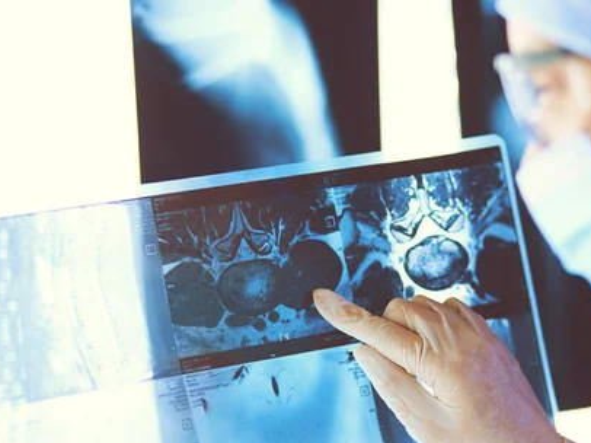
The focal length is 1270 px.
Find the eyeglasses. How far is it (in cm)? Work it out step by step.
Position in the image: (524, 83)
Edge pixels: (521, 124), (530, 53)
Size in the image = sqrt((530 - 521)^2 + (124 - 53)^2) = 72 px
True size: about 4.2 cm
Depth = focal length * true size / size in the image = 1270 * 4.2 / 72 = 74.1 cm
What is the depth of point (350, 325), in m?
0.856
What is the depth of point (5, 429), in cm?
80.6
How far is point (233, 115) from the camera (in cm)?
85.3
